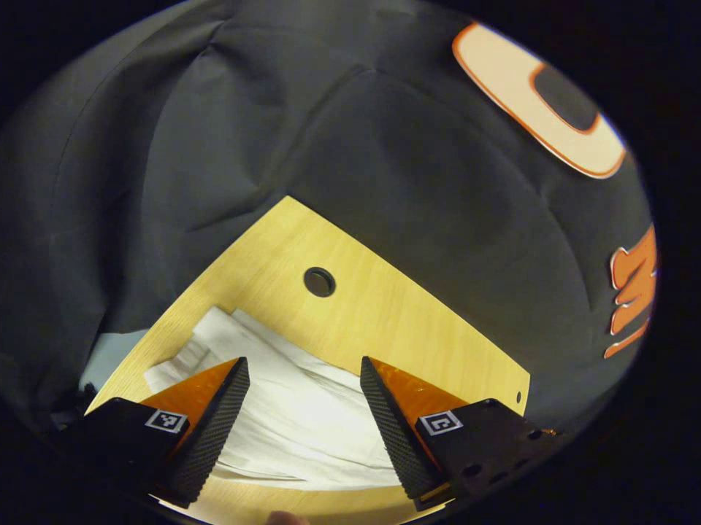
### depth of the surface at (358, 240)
That's 488 millimeters.

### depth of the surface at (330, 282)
That's 398 millimeters.

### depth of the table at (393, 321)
That's 424 millimeters.

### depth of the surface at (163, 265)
That's 386 millimeters.

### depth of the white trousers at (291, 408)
That's 230 millimeters.

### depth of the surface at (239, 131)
That's 262 millimeters.

